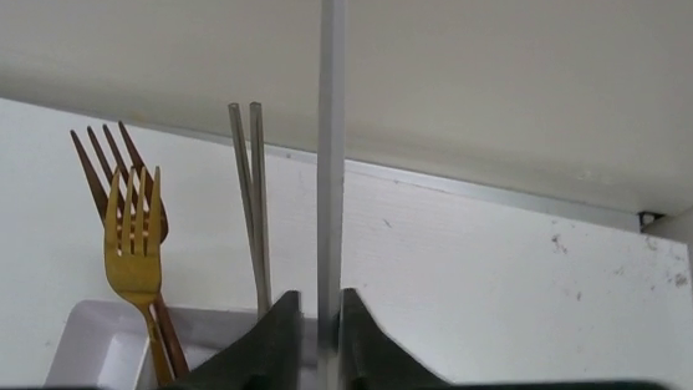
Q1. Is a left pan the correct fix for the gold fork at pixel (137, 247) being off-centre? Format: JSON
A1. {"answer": "yes"}

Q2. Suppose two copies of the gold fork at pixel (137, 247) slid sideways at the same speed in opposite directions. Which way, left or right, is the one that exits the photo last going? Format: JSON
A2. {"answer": "right"}

